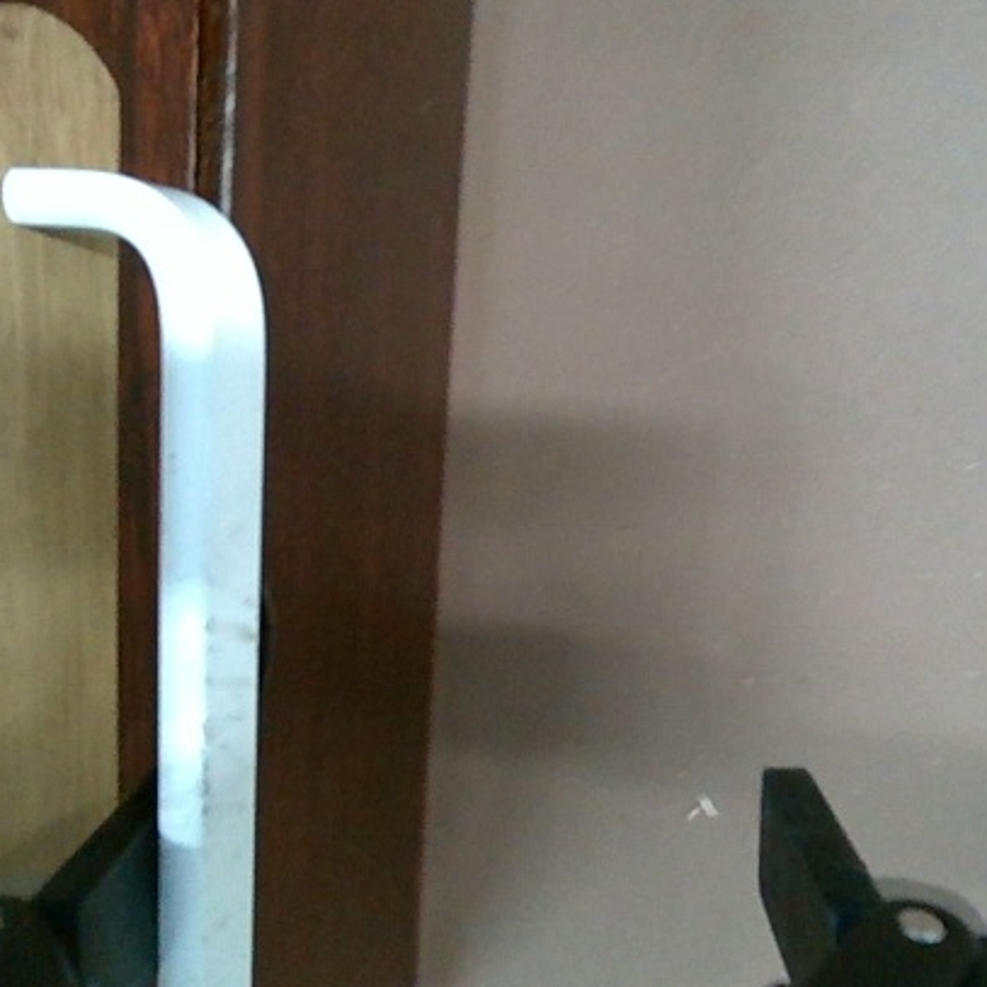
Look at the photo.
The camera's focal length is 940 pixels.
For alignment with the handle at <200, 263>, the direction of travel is left.
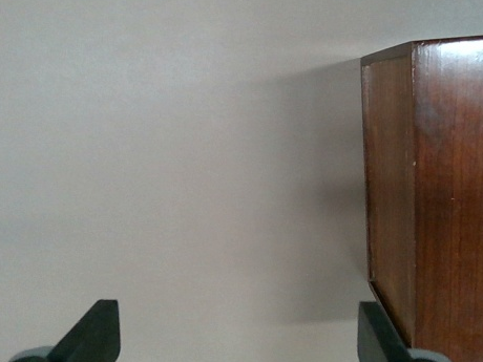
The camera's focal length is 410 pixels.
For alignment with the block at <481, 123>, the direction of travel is right.
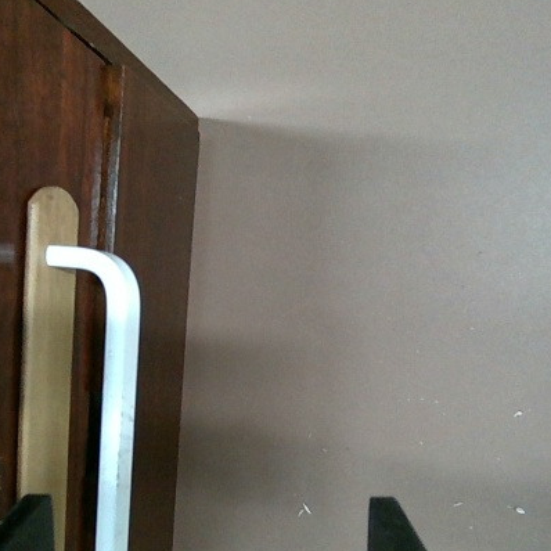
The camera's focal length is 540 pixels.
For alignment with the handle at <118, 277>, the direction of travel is left.
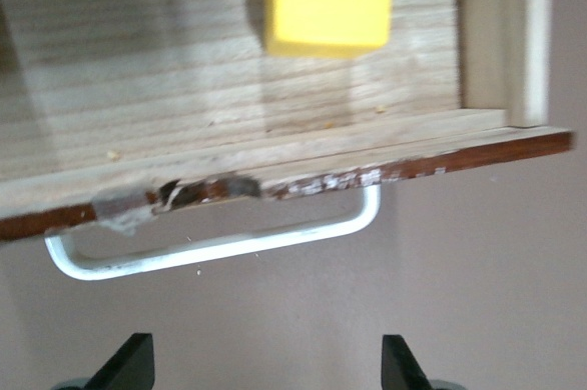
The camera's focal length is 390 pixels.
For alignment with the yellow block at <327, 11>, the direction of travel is right.
